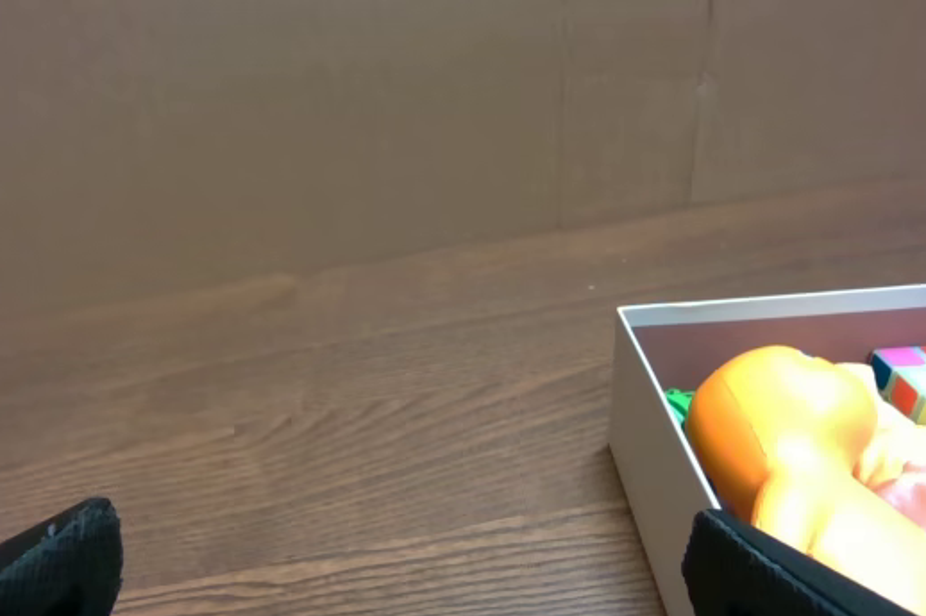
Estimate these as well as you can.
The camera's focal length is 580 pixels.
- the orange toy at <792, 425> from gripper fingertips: 195 mm
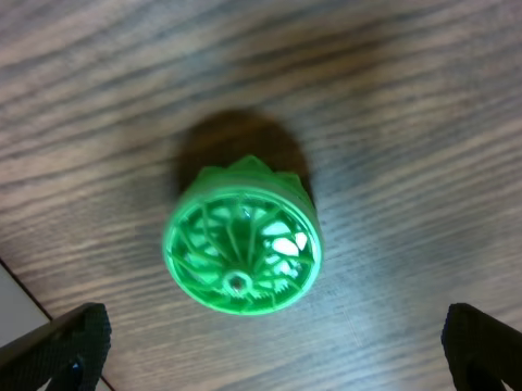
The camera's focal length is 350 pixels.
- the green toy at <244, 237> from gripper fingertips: 26 mm
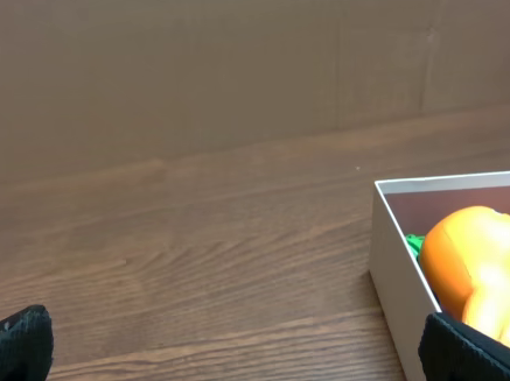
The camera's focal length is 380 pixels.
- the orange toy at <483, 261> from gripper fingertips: 192 mm
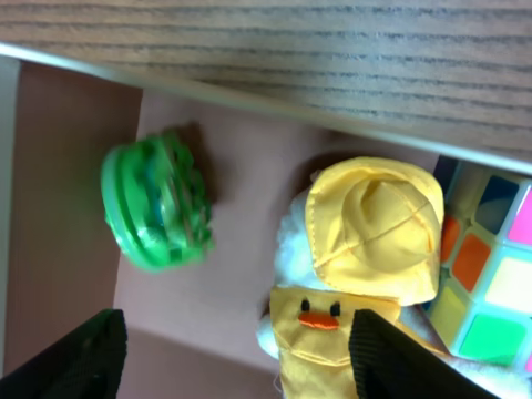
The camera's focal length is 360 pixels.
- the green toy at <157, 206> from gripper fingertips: 47 mm
